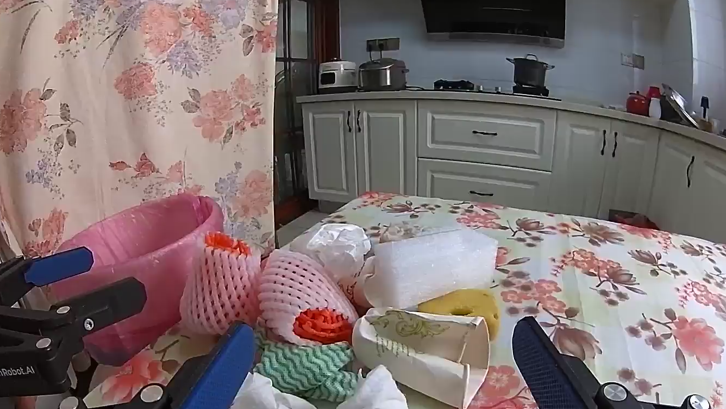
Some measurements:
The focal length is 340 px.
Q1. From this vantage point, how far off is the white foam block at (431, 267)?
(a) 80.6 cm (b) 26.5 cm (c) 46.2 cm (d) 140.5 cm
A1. (b)

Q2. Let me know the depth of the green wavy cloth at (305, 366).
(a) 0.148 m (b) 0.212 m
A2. (b)

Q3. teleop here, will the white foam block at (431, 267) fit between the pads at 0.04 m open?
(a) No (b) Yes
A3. (a)

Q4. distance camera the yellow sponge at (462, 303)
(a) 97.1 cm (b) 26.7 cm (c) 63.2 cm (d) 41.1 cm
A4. (b)

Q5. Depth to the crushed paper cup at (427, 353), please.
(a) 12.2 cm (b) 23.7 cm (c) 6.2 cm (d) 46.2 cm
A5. (b)

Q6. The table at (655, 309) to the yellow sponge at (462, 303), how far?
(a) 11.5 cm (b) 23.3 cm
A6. (b)

